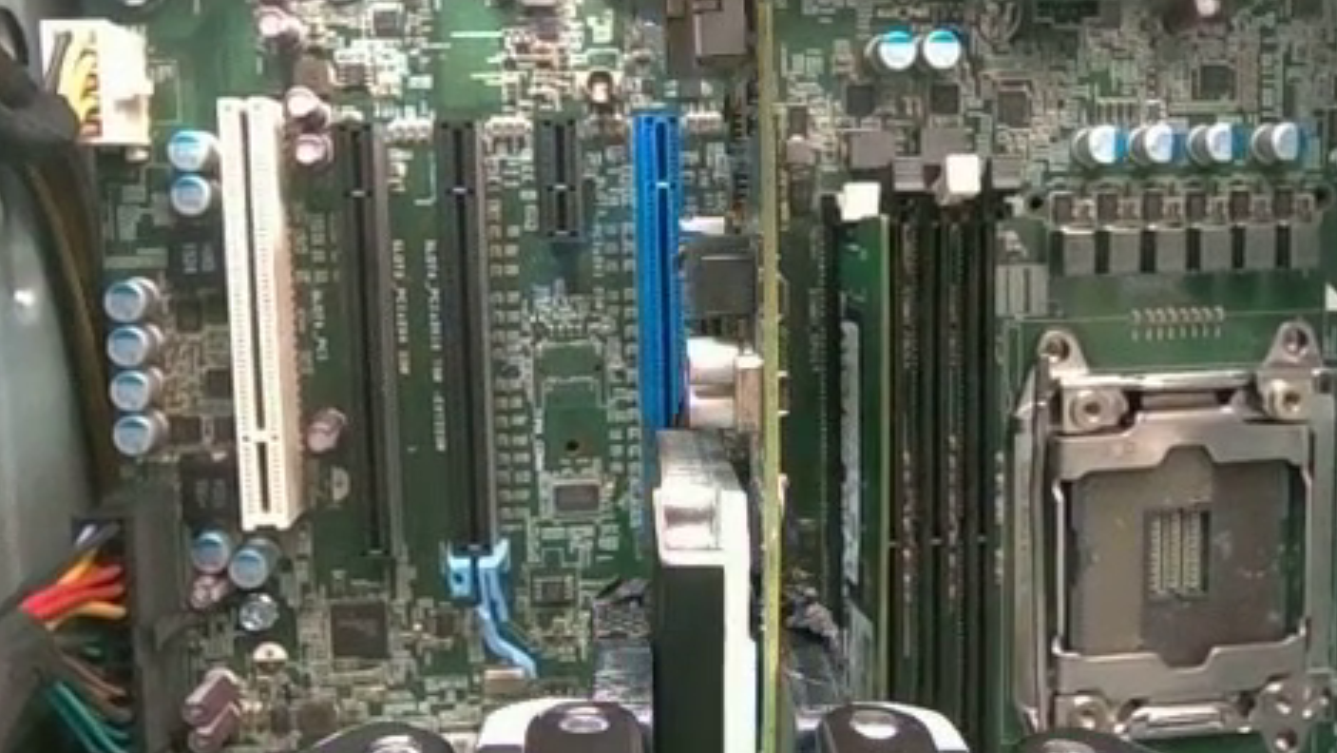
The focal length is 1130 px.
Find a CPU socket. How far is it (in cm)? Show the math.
Position in the image: (1173, 492)
Endpoints: (1173, 376), (1177, 738)
Span in the image = sqrt((1177 - 1173)**2 + (738 - 376)**2) = 362 px
True span ~ 8.4 cm
Depth = focal length * true span / span in the image = 1130 * 8.4 / 362 = 26.2 cm
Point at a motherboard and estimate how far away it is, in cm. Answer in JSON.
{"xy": [1141, 164], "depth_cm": 24.3}
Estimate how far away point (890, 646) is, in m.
0.25
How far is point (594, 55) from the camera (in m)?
0.24
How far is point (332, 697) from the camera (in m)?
0.24
